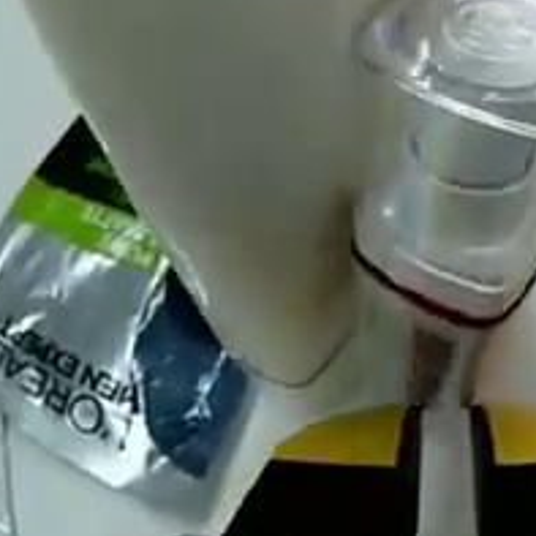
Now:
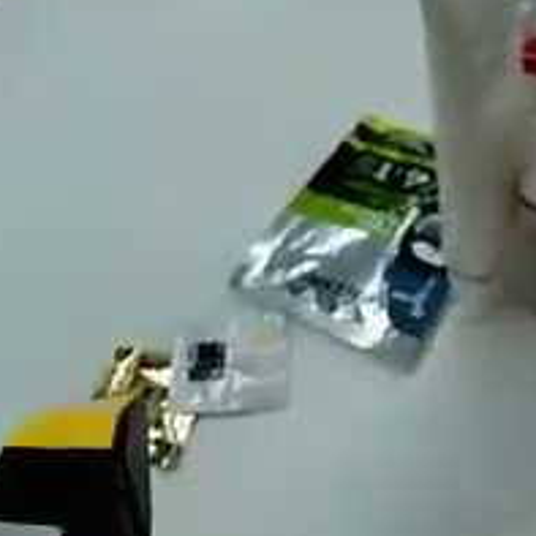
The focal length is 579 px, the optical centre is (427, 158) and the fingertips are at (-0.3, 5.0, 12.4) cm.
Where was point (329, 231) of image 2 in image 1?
[62, 256]
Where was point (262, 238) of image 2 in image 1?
out of view
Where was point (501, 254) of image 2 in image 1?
[327, 342]
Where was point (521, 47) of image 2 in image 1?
out of view
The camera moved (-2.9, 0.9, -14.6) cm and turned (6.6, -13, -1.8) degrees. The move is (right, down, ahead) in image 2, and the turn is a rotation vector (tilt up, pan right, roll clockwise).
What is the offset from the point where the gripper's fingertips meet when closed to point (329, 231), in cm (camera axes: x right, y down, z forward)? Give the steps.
Match in image 1: (62, 256)
Lens distortion: too large to triangulate
Estimated depth: about 33.1 cm
Right of the camera = (x - centre x) * depth / focal length = (329 - 427) * 33.1 / 579 = -5.6 cm
Down from the camera = (y - centre y) * depth / focal length = (231 - 158) * 33.1 / 579 = 4.2 cm
Offset = (right, down, depth) - fingertips = (-5.6, 4.2, 33.1) - (-0.3, 5.0, 12.4) = (-5.3, -0.8, 20.7) cm
If I closed now, would that point be between the fingertips? no
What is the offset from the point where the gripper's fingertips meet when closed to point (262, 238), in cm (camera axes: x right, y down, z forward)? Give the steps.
Match in image 1: out of view, so can't triangulate
Estimated depth: about 33.2 cm
Right of the camera: about -9.8 cm
Down from the camera: about 4.7 cm
Offset = (right, down, depth) - fingertips = (-9.8, 4.7, 33.2) - (-0.3, 5.0, 12.4) = (-9.5, -0.3, 20.8) cm
If I closed now, would that point be between the fingertips? no
